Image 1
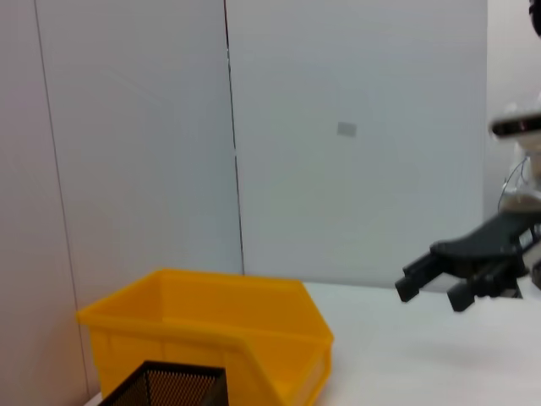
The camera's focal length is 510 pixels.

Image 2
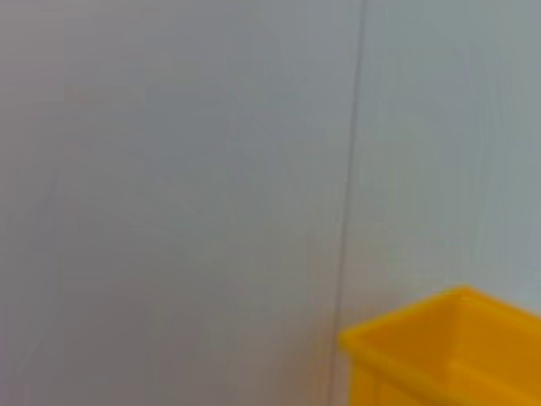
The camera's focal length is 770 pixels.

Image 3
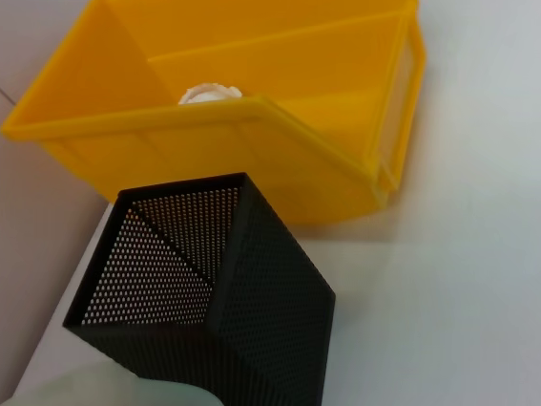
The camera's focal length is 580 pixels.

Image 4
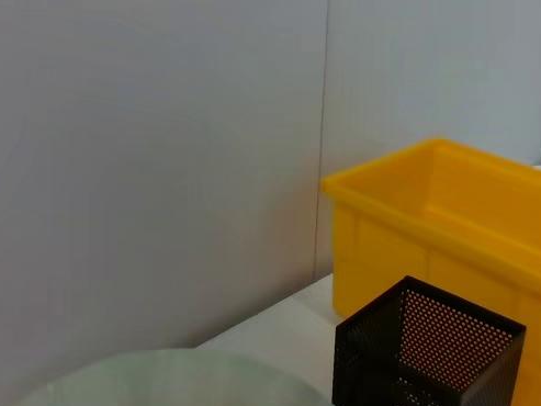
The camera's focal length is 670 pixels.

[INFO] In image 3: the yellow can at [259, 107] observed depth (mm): 263
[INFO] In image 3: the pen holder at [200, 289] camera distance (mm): 328
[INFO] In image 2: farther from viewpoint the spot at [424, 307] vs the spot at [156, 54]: spot at [424, 307]
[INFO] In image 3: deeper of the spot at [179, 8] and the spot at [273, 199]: spot at [179, 8]
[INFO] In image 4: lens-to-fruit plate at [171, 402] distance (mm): 403
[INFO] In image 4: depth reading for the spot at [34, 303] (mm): 409
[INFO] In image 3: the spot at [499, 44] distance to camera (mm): 389
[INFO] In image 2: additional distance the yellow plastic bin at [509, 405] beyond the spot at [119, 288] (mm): 129
